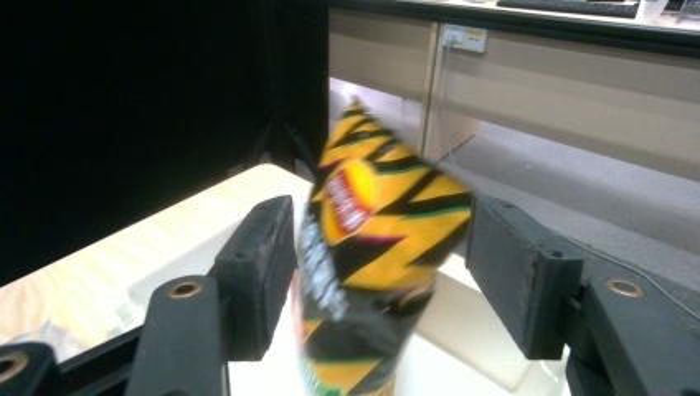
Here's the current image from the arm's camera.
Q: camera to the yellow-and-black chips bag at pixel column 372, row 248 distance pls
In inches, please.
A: It's 7.3 inches away.
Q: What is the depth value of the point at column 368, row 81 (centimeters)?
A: It's 173.9 centimeters away.
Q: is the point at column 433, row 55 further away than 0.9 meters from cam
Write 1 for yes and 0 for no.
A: 1
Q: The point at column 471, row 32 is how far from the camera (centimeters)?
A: 130.8 centimeters from the camera.
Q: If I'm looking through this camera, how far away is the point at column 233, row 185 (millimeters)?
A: Approximately 531 millimeters.
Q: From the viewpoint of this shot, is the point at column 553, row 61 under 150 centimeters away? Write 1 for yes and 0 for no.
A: 1
